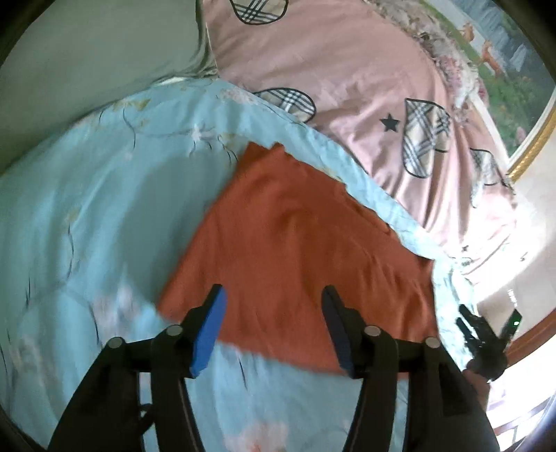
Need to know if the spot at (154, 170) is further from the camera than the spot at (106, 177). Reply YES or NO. YES
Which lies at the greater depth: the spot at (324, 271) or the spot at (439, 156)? The spot at (439, 156) lies farther out.
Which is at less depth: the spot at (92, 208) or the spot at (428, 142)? the spot at (92, 208)
